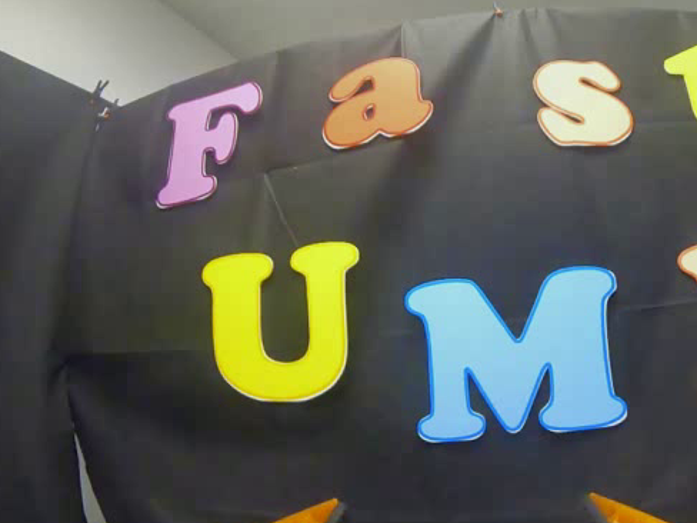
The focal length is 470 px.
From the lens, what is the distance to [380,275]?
86.5cm

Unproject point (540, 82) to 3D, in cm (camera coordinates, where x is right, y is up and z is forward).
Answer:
(36.5, 43.9, 84.8)

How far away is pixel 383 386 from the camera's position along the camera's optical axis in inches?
31.97

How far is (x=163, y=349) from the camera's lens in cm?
101.3

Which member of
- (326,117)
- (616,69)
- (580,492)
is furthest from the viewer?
(326,117)

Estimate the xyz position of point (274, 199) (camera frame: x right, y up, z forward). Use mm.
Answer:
(-161, 154, 997)

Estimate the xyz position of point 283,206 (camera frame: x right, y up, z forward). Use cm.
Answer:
(-14.0, 13.4, 98.4)

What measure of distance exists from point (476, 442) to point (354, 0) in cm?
275.5

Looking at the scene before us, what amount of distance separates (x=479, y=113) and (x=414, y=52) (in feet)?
0.876

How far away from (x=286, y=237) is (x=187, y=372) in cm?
39.8

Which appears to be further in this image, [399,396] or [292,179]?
[292,179]

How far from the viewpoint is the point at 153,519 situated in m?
0.934

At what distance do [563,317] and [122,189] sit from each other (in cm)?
116.7

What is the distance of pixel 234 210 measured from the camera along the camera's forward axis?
3.380 feet

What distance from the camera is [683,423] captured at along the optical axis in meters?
0.589

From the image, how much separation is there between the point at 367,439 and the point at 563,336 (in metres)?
0.412

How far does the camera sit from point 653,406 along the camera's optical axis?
0.621 meters

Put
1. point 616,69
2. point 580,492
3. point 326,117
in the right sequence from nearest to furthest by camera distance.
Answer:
point 580,492, point 616,69, point 326,117

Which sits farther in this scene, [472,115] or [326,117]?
[326,117]

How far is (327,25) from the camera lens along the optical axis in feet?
8.737

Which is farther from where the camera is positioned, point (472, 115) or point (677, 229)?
point (472, 115)

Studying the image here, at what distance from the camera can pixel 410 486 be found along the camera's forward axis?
29.53 inches

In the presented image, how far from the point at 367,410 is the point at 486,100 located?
0.730m
